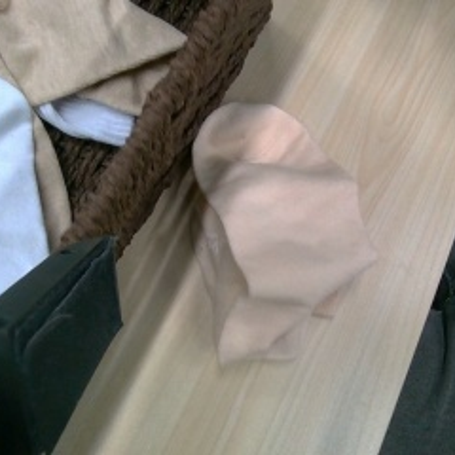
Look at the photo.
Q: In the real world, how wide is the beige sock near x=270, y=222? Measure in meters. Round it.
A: 0.09 m
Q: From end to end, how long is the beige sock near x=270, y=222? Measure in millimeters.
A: 131 mm
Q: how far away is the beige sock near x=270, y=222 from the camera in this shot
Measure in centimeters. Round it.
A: 19 cm
